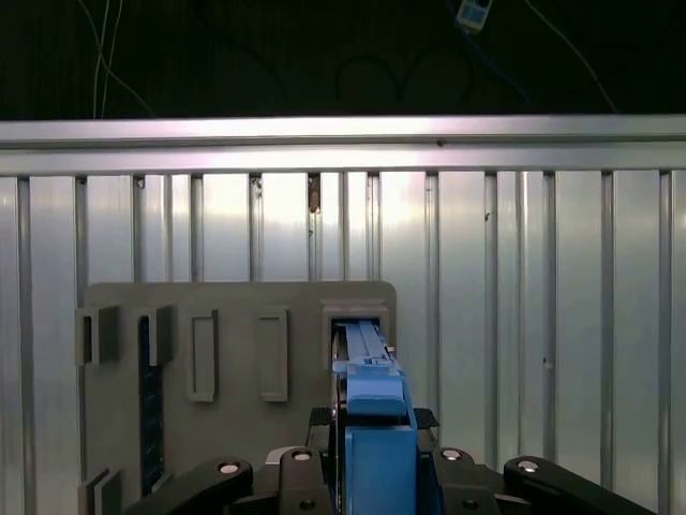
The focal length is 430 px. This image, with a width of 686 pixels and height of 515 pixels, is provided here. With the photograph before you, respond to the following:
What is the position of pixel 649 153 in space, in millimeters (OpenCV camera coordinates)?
(209, -75, 286)

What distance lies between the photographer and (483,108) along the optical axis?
1.116m

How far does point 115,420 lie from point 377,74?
106.0 cm

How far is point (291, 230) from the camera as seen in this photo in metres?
0.288

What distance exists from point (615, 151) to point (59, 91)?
1338 mm

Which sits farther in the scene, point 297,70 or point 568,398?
point 297,70

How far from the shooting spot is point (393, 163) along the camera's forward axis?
0.287 m

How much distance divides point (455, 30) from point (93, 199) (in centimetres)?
110.4

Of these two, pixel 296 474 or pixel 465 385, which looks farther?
pixel 465 385

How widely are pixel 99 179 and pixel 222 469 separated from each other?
250 mm

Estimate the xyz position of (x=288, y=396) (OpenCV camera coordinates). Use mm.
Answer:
(-34, 86, 275)

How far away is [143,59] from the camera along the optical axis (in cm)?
113.3

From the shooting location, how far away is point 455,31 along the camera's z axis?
1.109 meters

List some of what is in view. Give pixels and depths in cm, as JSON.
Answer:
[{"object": "disk", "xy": [370, 387], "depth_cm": 13.2}]

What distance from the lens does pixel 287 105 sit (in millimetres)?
1126

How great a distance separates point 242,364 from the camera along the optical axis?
0.278 m

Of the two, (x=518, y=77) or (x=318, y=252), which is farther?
(x=518, y=77)

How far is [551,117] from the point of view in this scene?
0.285m
